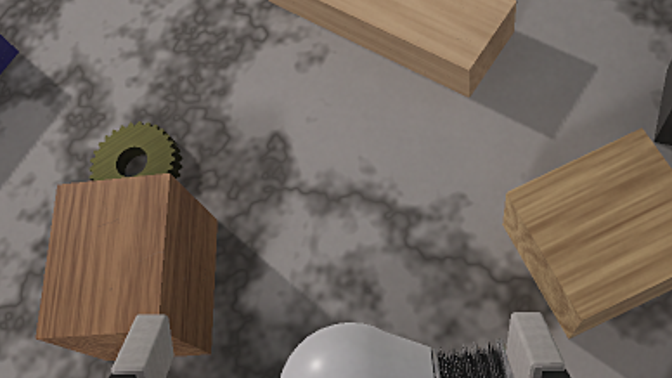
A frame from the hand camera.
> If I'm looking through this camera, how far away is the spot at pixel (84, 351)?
26.4 cm
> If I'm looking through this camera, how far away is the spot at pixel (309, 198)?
29.8 cm
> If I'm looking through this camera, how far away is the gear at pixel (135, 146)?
31.7 cm
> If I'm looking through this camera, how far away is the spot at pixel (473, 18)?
29.2 cm
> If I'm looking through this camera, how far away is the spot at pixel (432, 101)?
30.6 cm
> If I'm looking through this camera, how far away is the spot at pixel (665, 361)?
24.3 cm
